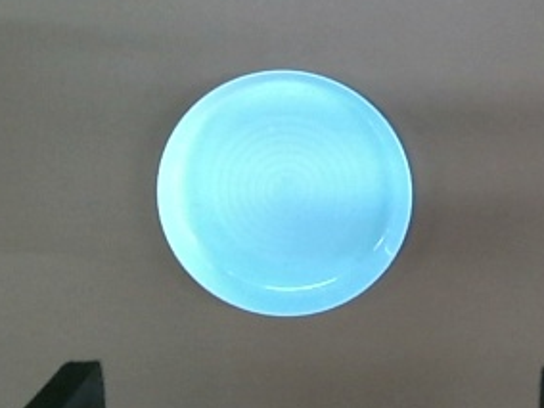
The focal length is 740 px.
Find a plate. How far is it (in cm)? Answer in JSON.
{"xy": [286, 175], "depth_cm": 55.6}
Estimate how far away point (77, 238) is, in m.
0.564
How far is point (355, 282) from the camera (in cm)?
55.9
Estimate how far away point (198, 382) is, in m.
0.585
